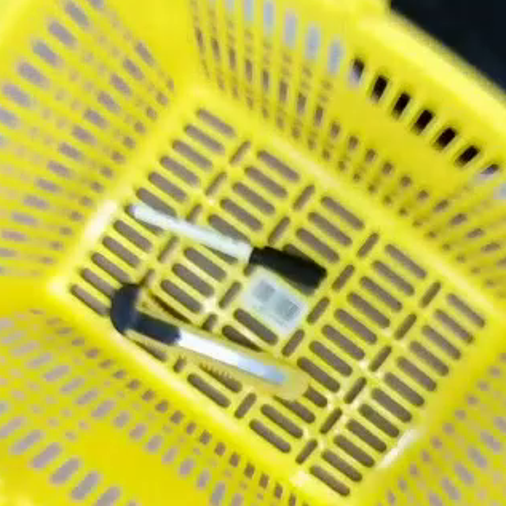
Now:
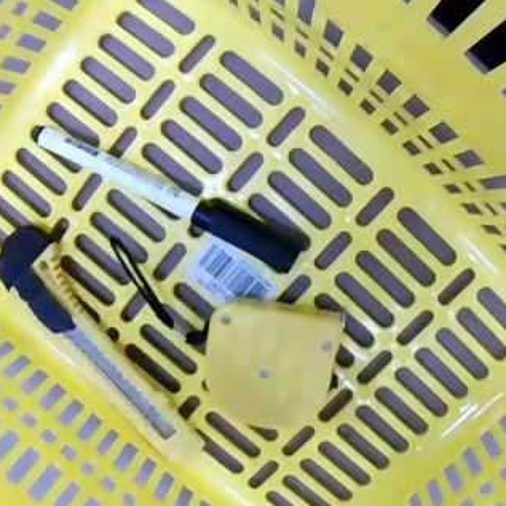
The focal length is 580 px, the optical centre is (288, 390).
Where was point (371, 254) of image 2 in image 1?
[368, 278]
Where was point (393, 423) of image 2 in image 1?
[398, 400]
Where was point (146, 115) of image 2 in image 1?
[208, 195]
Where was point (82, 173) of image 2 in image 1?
[163, 236]
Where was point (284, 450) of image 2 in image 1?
[321, 430]
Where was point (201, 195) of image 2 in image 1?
[252, 244]
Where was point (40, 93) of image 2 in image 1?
[131, 180]
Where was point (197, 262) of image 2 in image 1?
[250, 293]
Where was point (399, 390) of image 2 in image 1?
[400, 374]
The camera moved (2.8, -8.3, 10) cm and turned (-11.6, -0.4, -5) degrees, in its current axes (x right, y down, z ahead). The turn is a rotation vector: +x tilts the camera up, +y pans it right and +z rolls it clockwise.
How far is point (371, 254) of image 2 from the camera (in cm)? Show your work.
Match in image 1: (368, 278)
Lens distortion: small
Corrected for the turn = (368, 278) rotated by (11.6, 0.4, 5) degrees = (393, 158)
Shift in y = 158 - 254 = -96 px
Pixels from centre = 158 - 390 = -232 px
Depth = (focal length · move down - pixels from centre · move ahead) / shift = (580 · (-8.3) - (-232) · 10) / (-96) = (-4814 - (-2320)) / (-96) = -2494 / (-96) = 26.0 cm
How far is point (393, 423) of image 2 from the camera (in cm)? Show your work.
Match in image 1: (398, 400)
Lens distortion: small
Corrected for the turn = (398, 400) rotated by (11.6, 0.4, 5) degrees = (408, 291)
Shift in y = 291 - 423 = -132 px
Pixels from centre = 291 - 390 = -99 px
Depth = (focal length · move down - pixels from centre · move ahead) / shift = (580 · (-8.3) - (-99) · 10) / (-132) = (-4814 - (-990)) / (-132) = -3824 / (-132) = 29.0 cm
